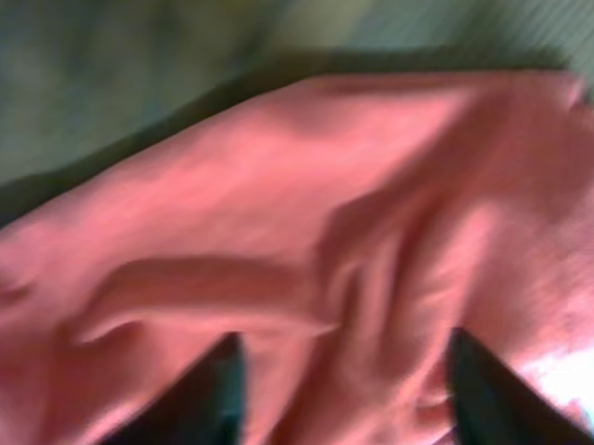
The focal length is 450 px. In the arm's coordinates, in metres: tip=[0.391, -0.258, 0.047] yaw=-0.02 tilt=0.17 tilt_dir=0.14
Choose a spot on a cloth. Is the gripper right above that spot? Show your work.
Cloth: pixel (382, 210)
Spot straight below the gripper: (314, 243)
Gap right in the image ≈ 0.022 m
Gap up in the image ≈ 0.010 m
Image right, in the arm's axes = (cos(yaw), sin(yaw)) = (cos(-0.02), sin(-0.02)) = (1.000, -0.020)
Image up, in the arm's axes = (-sin(yaw), cos(yaw)) = (0.020, 1.000)
Move = gap right × image right + gap up × image up = 0.022 × (1.000, -0.020) + 0.010 × (0.020, 1.000) = (0.022, 0.010) m
Target = tip + move = (0.391, -0.258) + (0.022, 0.010) = (0.413, -0.248) m
Distance to move = √(0.022² + 0.010²) = 0.024 m
Lined up (within 0.02 m)? 0.024 ≥ 0.02, so no
